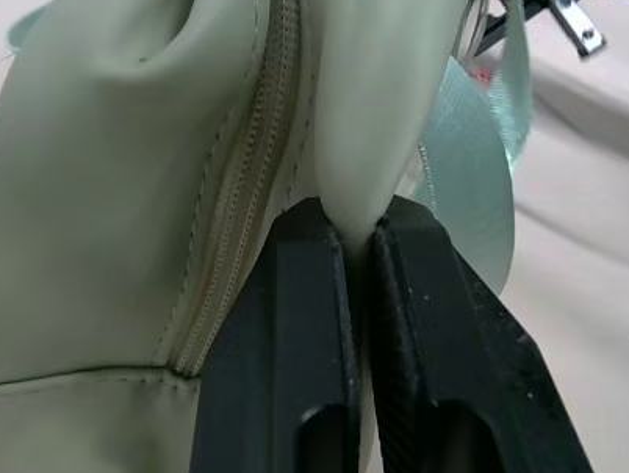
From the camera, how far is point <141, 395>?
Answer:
11.6 centimetres.
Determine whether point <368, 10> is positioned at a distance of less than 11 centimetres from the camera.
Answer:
Yes.
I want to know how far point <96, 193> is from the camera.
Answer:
9.8 centimetres.
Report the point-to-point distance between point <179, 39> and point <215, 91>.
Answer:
0.9 centimetres.
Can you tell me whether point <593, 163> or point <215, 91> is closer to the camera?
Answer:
Point <215, 91>.
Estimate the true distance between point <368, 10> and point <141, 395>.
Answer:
7.9 centimetres.
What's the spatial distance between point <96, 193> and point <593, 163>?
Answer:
33.9 centimetres.
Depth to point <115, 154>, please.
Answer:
9.6 centimetres.
